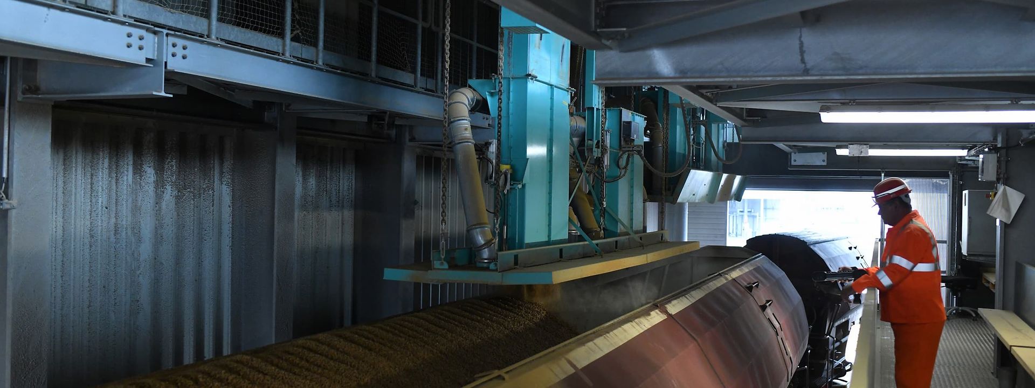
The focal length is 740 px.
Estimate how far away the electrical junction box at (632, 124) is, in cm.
787.1
